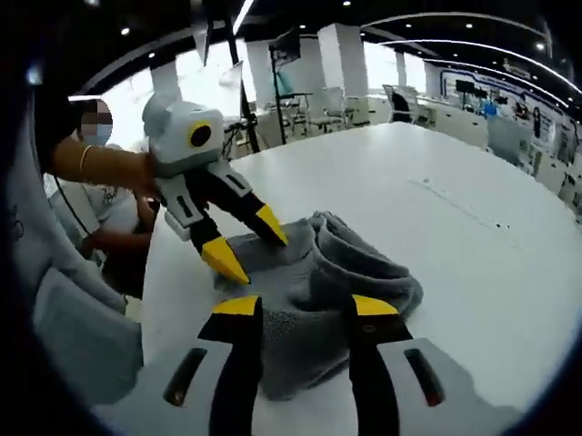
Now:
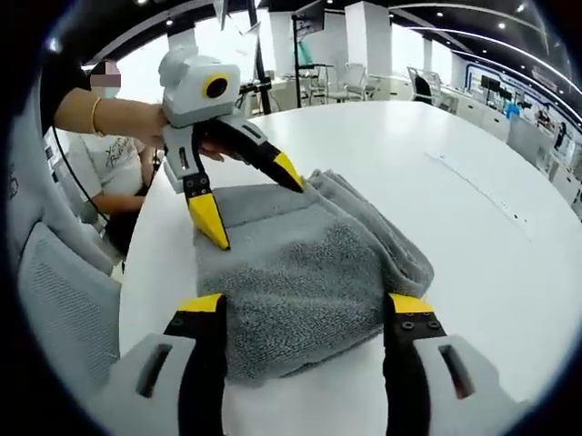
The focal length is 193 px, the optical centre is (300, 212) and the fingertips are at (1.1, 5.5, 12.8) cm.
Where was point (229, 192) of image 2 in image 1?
[235, 239]
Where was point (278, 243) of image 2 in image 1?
[288, 280]
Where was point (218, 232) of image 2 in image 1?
[236, 269]
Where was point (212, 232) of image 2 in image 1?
[229, 270]
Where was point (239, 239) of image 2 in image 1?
[256, 275]
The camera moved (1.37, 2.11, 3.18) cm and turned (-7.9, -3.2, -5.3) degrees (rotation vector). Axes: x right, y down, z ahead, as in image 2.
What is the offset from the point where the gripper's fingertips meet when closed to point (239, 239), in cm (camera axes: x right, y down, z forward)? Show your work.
Match in image 1: (256, 275)
Lens distortion: small
Corrected for the turn = (256, 275) rotated by (7.9, 3.2, 5.3) degrees = (264, 243)
Shift in x = 264 - 239 = 25 px
Pixels from centre = 264 - 300 = -36 px
Depth = (focal length × move right - pixels from centre × move ahead) / shift = (193 × 1.37 - (-36) × 3.18) / 25 = (264.41 - (-114.48)) / 25 = 378.89 / 25 = 15.2 cm
Right of the camera ≈ -5.0 cm
Down from the camera ≈ 2.2 cm
Offset = (right, down, depth) - fingertips = (-5.0, 2.2, 15.2) - (1.1, 5.5, 12.8) = (-6.1, -3.3, 2.4) cm
Between the fingers? no
